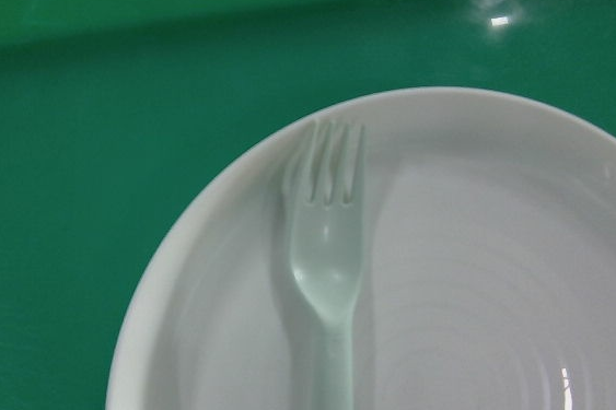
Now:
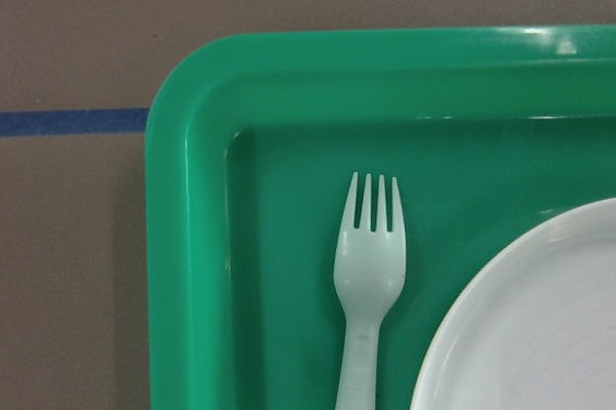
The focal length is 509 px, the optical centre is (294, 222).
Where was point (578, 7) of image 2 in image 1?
out of view
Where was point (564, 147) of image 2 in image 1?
[317, 48]
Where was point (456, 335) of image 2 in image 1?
[183, 291]
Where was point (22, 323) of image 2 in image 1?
out of view
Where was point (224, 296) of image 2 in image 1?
out of view
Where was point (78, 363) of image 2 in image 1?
out of view
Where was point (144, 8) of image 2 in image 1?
out of view
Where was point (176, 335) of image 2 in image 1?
out of view
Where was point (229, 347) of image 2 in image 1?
out of view
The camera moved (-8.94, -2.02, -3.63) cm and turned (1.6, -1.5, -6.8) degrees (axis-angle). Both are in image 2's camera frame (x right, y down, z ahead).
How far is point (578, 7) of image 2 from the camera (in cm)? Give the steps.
Match in image 1: out of view, so can't triangulate
Depth: about 21.0 cm
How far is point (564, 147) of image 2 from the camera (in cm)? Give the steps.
Match in image 1: (317, 48)
Lens distortion: small
With the camera's turn undone = (317, 48) rotated by (-1.6, 1.5, 6.8) degrees = (350, 68)
Disparity in x = 350 - 564 = -214 px
Pixels from centre = 350 - 294 = 56 px
Depth = (focal length * move right - pixels from centre * move ahead) / disparity = (509 * (-8.94) - 56 * (-3.63)) / (-214) = (-4550.46 - (-203.28)) / (-214) = -4347.18 / (-214) = 20.3 cm
